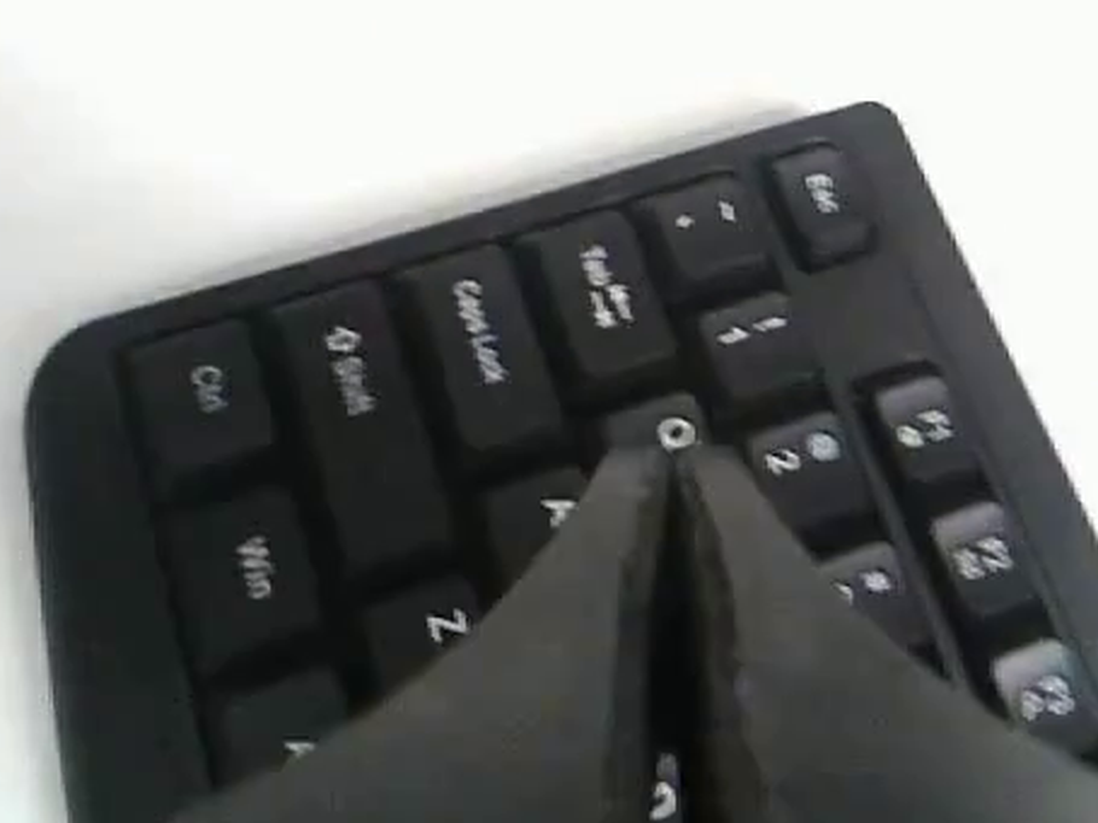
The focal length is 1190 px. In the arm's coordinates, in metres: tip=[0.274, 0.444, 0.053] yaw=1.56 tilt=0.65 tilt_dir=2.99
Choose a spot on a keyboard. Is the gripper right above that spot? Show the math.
Keyboard: pixel (300, 467)
Spot straight below the gripper: (612, 600)
Offset right in the image ≈ -0.044 m
Offset up in the image ≈ 0.017 m
Image right, in the arm's axes = (cos(yaw), sin(yaw)) = (cos(1.56), sin(1.56)) = (0.011, 1.000)
Image up, in the arm's axes = (-sin(yaw), cos(yaw)) = (-1.000, 0.011)
Move = offset right × image right + offset up × image up = -0.044 × (0.011, 1.000) + 0.017 × (-1.000, 0.011) = (-0.017, -0.044) m
Target = tip + move = (0.274, 0.444) + (-0.017, -0.044) = (0.257, 0.400) m
Length of the move = √((-0.017)² + (-0.044)²) = 0.047 m
Lined up (within 0.02 m)? 0.047 ≥ 0.02, so no
